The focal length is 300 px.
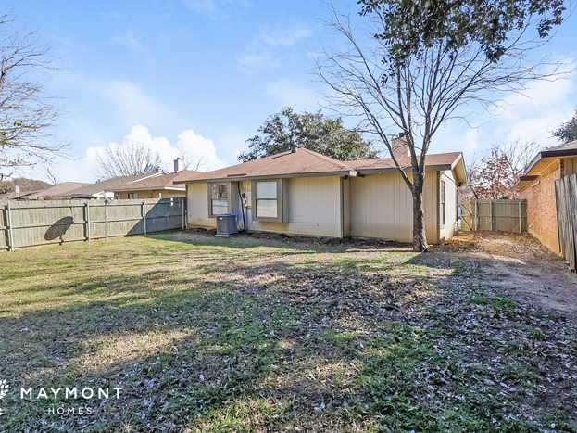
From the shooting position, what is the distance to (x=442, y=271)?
19.4 ft

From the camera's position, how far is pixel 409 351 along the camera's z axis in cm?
287

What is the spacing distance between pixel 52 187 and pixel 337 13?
120ft

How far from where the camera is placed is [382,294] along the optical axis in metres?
4.49

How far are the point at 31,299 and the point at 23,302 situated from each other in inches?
6.9

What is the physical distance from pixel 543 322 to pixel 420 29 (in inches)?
159

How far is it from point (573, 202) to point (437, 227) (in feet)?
12.8

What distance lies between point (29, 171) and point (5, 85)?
1.86m

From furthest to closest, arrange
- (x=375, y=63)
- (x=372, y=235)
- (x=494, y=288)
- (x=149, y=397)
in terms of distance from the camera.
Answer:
(x=372, y=235) > (x=375, y=63) > (x=494, y=288) > (x=149, y=397)

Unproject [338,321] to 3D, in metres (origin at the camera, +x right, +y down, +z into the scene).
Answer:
(0.60, 1.25, 3.62)

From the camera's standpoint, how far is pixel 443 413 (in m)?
2.05

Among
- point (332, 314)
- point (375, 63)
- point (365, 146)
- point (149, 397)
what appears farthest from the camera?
point (365, 146)

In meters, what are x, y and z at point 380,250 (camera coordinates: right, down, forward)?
(2.55, 0.96, 8.47)

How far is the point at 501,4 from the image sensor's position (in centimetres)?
424

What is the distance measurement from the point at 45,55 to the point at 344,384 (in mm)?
8744

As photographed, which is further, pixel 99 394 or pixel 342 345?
pixel 342 345

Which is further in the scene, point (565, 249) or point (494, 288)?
point (565, 249)

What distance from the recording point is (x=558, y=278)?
5382 mm

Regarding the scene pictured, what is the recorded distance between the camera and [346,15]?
827 centimetres

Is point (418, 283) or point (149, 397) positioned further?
point (418, 283)

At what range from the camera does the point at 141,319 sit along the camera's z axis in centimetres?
374

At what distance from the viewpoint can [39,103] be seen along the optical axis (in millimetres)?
6711

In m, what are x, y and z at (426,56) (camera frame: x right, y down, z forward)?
(3.56, -4.14, 7.90)
